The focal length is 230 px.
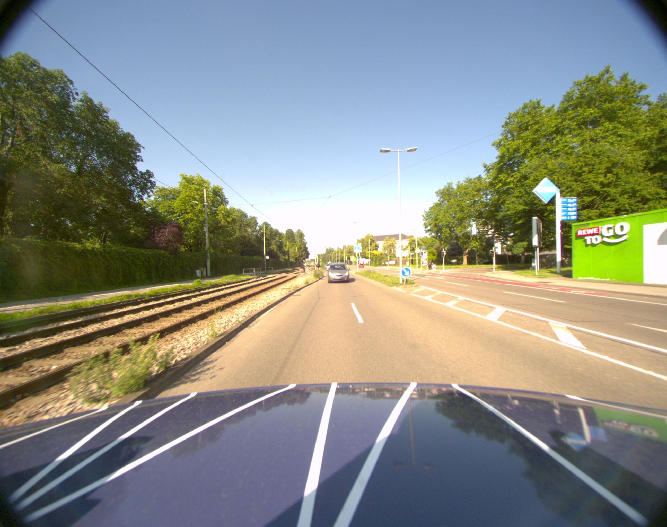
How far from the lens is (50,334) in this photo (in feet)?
21.1

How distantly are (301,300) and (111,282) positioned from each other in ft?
46.4

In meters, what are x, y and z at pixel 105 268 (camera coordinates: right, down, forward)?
(-14.85, 0.15, 15.17)

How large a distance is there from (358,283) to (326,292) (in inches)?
210

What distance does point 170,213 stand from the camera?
36.1 m

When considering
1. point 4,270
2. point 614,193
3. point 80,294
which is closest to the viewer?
point 4,270

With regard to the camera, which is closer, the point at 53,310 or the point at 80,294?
the point at 53,310

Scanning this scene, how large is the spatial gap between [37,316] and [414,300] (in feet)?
43.3

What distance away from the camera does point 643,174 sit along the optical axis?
21.5 meters

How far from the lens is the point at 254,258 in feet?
150

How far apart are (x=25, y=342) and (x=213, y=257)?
25.7 metres

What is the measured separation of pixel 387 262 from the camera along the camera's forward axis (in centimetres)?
7773

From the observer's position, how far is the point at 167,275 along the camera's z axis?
21.0 m

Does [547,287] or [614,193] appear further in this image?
[614,193]

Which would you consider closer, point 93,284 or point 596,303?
point 596,303

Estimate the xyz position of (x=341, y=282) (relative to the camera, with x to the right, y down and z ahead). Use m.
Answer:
(0.59, 1.40, 19.97)

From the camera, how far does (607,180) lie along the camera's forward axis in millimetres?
19965

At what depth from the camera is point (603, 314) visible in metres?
6.86

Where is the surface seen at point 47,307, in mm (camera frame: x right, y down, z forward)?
(-11744, 1686, 9591)

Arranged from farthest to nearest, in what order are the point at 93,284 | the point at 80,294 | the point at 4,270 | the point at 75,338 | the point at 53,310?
the point at 93,284 → the point at 80,294 → the point at 4,270 → the point at 53,310 → the point at 75,338

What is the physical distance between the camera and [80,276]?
13.6 meters

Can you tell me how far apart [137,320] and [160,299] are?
5.02 m

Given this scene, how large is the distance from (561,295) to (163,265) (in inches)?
1074
